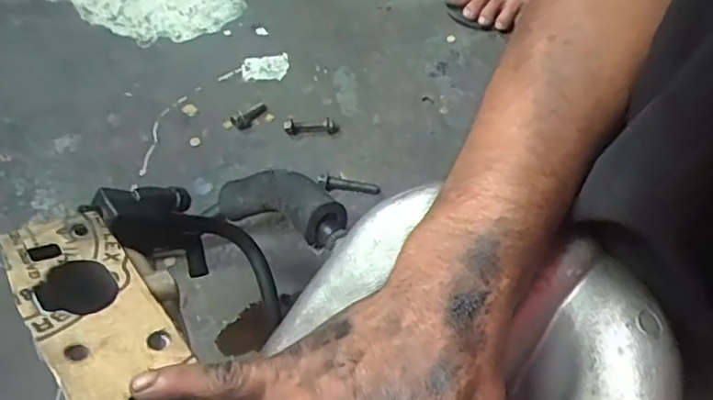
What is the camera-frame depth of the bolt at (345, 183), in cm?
60.1
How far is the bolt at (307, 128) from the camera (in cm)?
63.4
